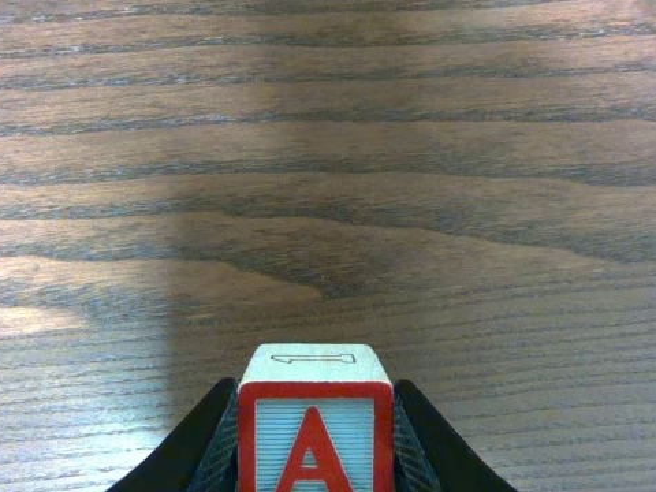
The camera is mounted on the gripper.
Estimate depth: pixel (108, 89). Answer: 0.11 metres.
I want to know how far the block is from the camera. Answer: 0.08 metres.
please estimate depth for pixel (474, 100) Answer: 0.12 metres.
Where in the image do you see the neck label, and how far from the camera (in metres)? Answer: This photo doesn't show any neck label.
